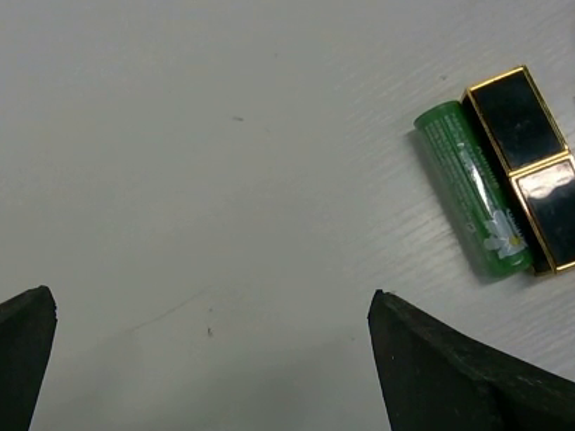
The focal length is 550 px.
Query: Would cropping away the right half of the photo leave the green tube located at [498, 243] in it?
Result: no
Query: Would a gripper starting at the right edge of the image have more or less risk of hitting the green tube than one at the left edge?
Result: more
